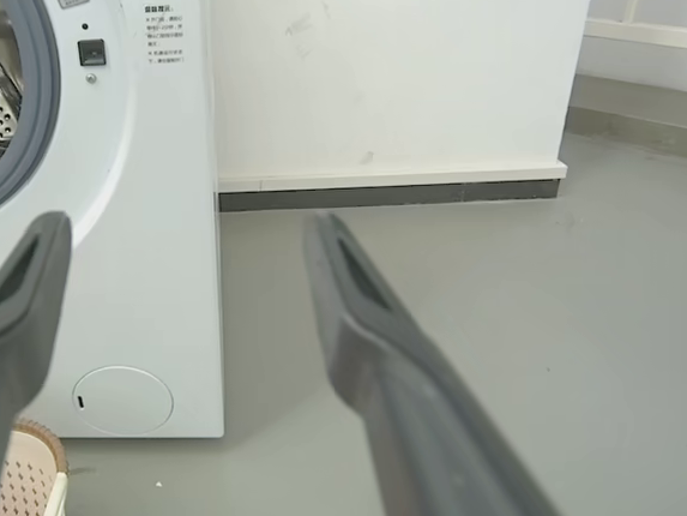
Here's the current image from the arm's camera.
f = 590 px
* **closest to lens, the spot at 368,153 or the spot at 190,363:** spot at 190,363
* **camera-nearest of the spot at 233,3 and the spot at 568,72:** spot at 233,3
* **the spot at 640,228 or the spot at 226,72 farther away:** spot at 640,228
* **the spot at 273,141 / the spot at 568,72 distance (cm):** 53.8
